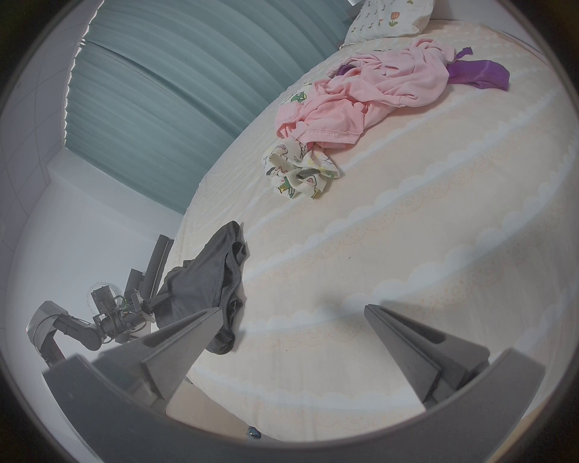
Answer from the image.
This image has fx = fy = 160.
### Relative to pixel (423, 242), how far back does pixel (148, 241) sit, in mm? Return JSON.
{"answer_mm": 1791}

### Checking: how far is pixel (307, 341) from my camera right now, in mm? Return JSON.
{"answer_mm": 124}

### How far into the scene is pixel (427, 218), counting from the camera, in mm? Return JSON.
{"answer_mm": 98}

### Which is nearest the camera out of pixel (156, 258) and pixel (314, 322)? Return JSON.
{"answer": "pixel (314, 322)"}

